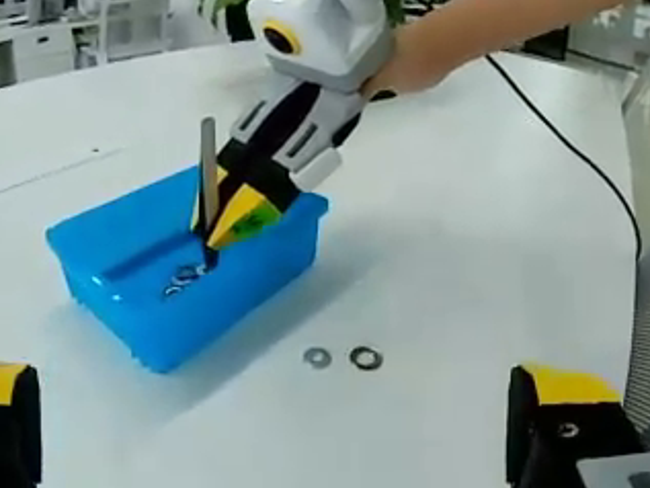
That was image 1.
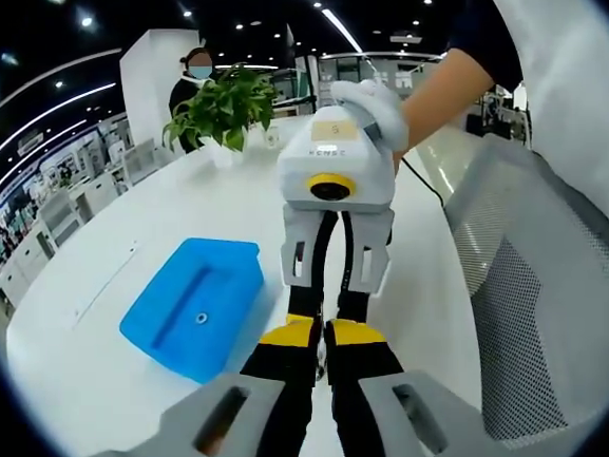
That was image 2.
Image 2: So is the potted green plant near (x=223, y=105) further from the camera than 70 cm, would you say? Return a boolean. false
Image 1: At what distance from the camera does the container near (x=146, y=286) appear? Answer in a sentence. The depth is 28.8 cm.
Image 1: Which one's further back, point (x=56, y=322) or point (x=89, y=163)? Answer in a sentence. The more distant is point (x=89, y=163).
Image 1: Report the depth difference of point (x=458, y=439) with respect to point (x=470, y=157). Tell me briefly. Just about -33.8 cm.
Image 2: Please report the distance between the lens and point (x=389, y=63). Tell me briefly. Roughly 415.1 cm.
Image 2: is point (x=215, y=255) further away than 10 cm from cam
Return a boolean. true
